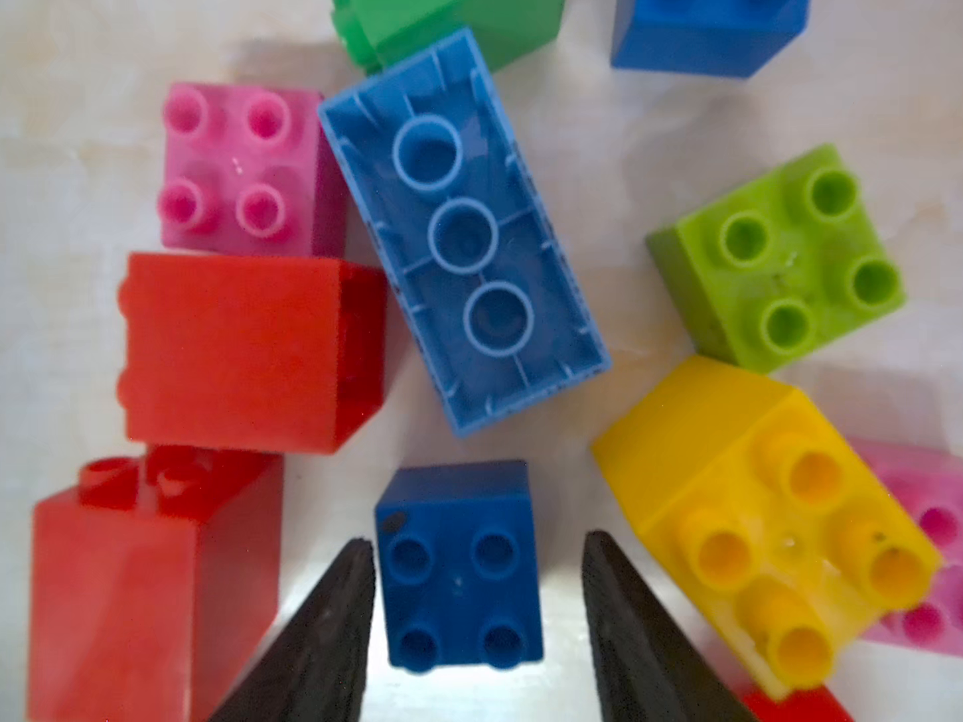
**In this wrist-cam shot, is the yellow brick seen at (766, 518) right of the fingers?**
yes

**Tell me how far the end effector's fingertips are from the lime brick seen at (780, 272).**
81 mm

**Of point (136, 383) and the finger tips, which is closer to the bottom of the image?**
the finger tips

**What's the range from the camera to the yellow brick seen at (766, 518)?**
66 mm

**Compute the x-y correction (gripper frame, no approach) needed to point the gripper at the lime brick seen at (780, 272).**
56 mm to the right and 56 mm up

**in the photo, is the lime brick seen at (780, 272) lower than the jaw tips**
no

